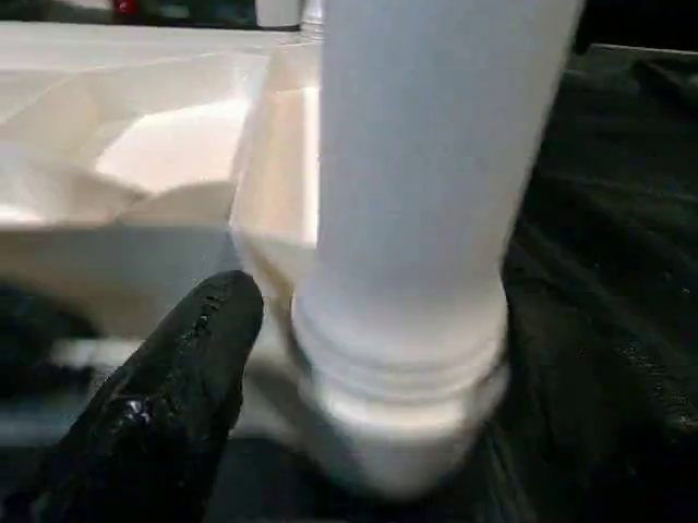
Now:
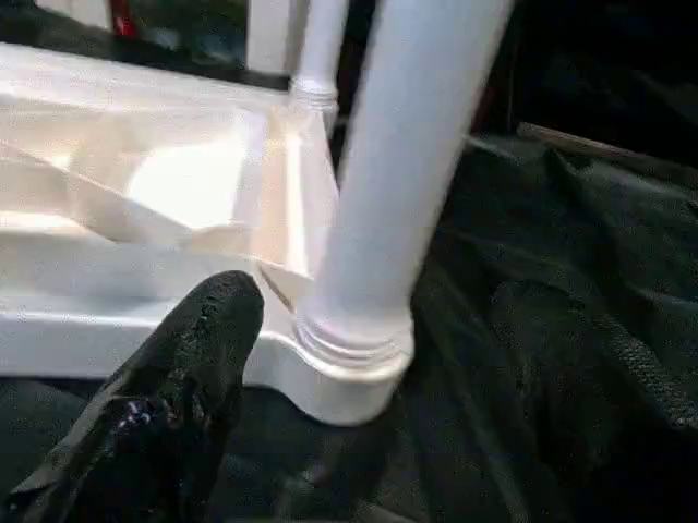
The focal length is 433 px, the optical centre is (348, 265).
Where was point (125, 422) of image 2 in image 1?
on the gripper
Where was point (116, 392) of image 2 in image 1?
on the gripper
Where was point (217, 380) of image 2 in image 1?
on the gripper
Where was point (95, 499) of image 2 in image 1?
on the gripper
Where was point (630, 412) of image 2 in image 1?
on the gripper
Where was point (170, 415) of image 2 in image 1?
on the gripper
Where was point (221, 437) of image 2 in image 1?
on the gripper
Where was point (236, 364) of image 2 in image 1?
on the gripper
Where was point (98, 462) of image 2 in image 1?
on the gripper
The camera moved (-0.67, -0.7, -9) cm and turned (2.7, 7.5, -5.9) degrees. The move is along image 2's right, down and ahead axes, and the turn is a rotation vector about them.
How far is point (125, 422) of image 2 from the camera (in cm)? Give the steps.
Match in image 1: it moves with the camera, so can't triangulate
Depth by eye: about 5.3 cm
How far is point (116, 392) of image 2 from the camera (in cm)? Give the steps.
Match in image 1: it moves with the camera, so can't triangulate
Depth by eye: about 5.7 cm
